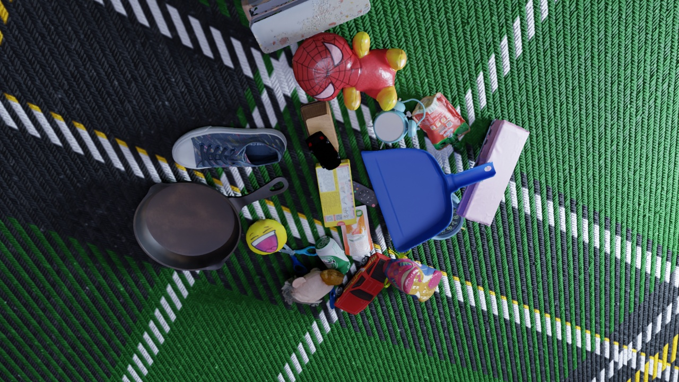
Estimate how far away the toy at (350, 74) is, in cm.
93.6
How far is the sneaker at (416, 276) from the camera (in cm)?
118.2
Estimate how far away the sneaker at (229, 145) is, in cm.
99.4
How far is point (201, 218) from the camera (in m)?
1.055
